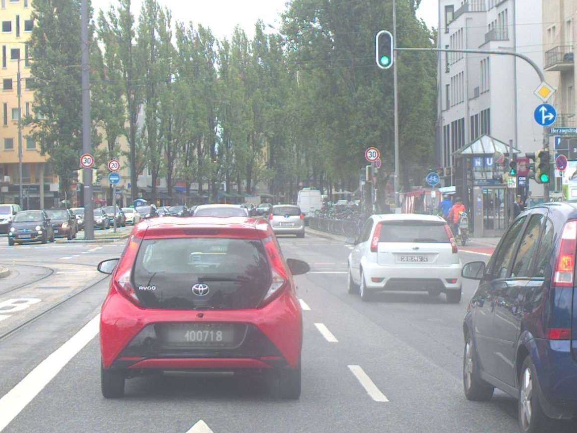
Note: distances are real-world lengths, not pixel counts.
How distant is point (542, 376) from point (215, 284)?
9.48ft

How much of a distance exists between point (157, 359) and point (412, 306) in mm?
14362

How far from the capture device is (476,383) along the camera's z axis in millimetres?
15224

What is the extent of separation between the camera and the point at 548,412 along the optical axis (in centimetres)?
1065

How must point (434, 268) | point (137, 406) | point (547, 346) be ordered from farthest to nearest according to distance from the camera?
point (434, 268)
point (137, 406)
point (547, 346)

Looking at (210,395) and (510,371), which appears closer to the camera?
(510,371)

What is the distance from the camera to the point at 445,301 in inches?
1117

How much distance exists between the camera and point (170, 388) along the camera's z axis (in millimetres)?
14372

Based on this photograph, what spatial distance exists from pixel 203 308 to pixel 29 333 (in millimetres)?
8176

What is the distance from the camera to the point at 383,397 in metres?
13.9

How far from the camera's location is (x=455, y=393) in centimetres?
1443

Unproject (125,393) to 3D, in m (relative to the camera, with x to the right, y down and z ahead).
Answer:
(-1.23, 1.33, 12.78)

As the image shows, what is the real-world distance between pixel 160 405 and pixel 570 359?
4.09 m

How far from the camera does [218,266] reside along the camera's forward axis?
41.9ft

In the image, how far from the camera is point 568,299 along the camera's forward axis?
10.4m

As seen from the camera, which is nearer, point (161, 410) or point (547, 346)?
point (547, 346)

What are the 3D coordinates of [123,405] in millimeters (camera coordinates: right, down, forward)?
(-1254, 1431, 12882)

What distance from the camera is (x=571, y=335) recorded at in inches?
401

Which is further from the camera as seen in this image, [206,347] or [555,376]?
[206,347]

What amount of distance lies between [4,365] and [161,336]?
3.88 m

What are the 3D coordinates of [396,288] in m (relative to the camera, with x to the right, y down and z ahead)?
(1.73, 1.15, 27.17)

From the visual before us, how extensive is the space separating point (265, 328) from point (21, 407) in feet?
6.52

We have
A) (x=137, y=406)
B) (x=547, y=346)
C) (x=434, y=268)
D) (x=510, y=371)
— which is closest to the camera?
(x=547, y=346)
